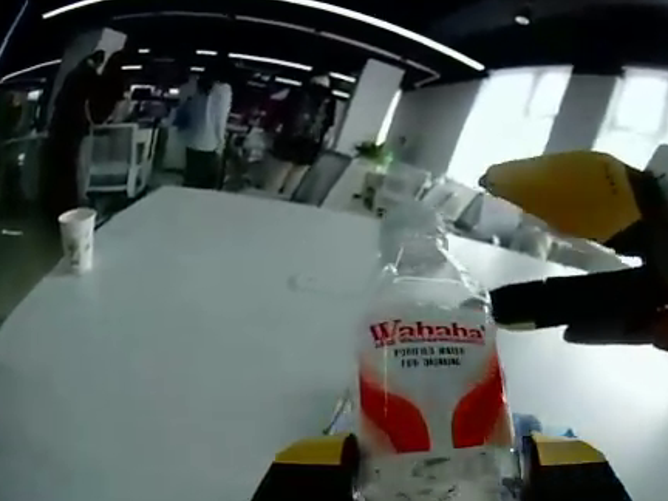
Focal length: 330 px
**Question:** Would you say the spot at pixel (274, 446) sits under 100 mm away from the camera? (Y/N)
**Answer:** N

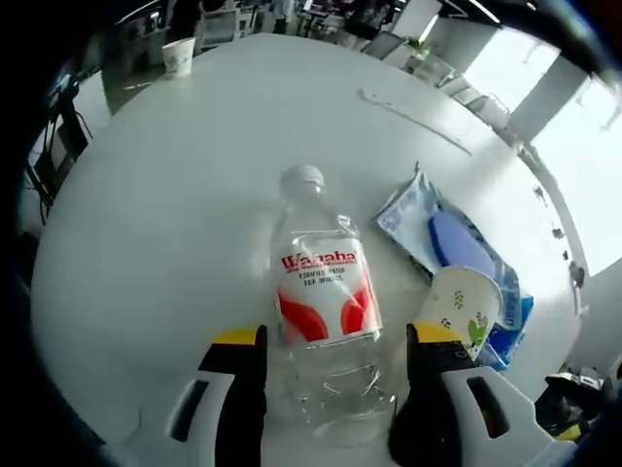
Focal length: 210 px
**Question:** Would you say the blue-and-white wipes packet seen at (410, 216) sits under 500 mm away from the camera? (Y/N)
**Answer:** Y

